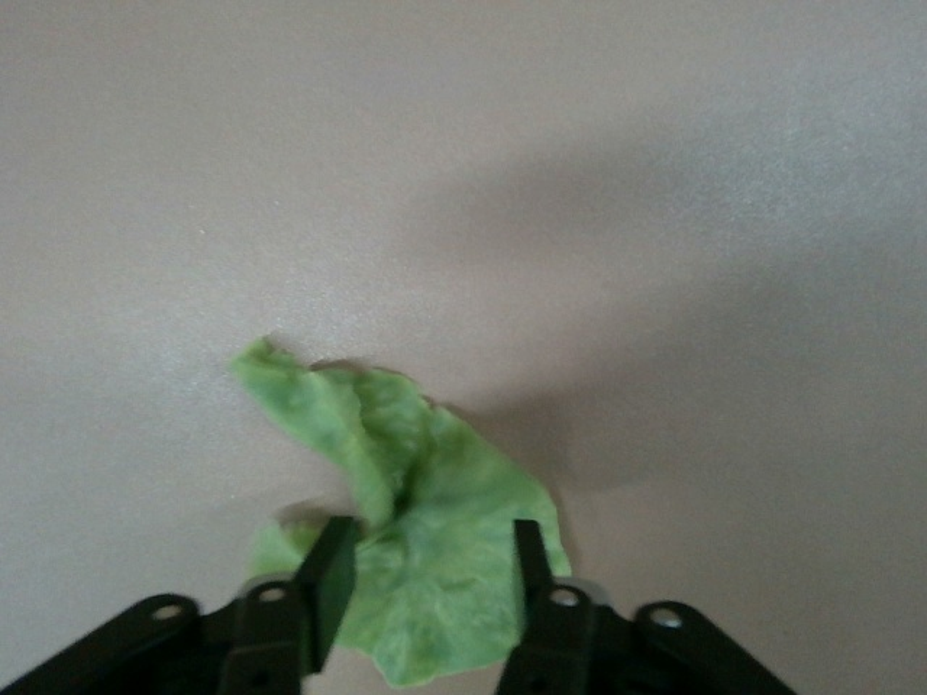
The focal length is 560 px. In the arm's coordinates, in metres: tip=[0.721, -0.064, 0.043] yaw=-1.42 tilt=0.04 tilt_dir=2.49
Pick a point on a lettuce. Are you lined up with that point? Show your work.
Lettuce: pixel (399, 529)
Going straight down, the gripper lands at: (443, 509)
Error right in the picture ≈ -0.016 m
Error up in the picture ≈ -0.008 m
Picture right, in the arm's axes = (cos(yaw), sin(yaw)) = (cos(-1.42), sin(-1.42)) = (0.150, -0.989)
Picture up, in the arm's axes = (-sin(yaw), cos(yaw)) = (0.989, 0.150)
Move = error right * picture right + error up * picture up = -0.016 * (0.150, -0.989) + (-0.008) * (0.989, 0.150) = (-0.010, 0.015) m
New position = tip + move = (0.721, -0.064) + (-0.010, 0.015) = (0.711, -0.049) m
Distance to move = sqrt((-0.010)^2 + 0.015^2) = 0.018 m
Lined up (within 0.02 m)? 0.018 < 0.02, so yes
